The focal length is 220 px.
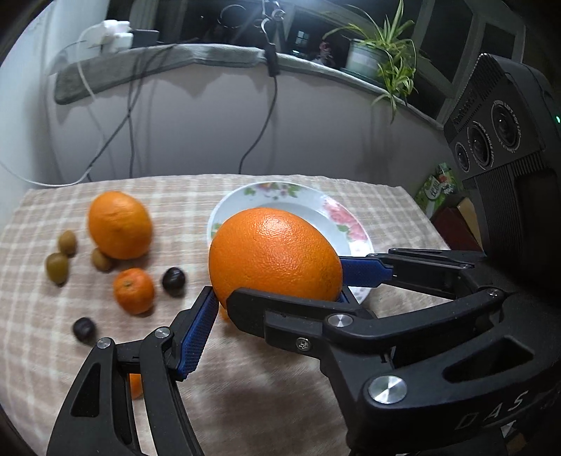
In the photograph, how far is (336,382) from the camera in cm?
5.0

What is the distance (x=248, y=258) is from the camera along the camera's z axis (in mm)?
91

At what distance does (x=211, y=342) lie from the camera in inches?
6.08

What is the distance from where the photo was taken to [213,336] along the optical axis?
15.8 centimetres

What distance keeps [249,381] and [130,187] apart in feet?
0.917

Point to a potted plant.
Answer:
(382, 53)

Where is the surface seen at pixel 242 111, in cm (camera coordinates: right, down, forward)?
(-6.9, -24.3, 38.0)

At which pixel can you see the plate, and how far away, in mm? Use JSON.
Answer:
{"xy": [316, 203], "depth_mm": 273}

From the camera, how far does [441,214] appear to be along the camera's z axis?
67.4 centimetres

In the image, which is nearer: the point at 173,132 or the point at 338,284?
the point at 338,284

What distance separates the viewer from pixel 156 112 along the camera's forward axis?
32.2 centimetres

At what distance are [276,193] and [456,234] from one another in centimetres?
77.9

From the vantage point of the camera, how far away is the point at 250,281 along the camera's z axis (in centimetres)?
8.8

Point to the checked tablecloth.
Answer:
(53, 351)

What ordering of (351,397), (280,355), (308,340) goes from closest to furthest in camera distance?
1. (351,397)
2. (308,340)
3. (280,355)

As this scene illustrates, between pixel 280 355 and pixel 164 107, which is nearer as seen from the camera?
pixel 280 355

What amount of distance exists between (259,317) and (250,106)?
41.3 centimetres

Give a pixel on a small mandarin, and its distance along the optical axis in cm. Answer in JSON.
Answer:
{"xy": [134, 290], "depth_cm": 13.8}

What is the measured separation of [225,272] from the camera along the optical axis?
9.4 centimetres

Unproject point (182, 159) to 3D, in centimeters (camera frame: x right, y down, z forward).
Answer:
(-20.5, -15.9, 42.0)

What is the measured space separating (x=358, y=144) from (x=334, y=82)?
0.646 feet
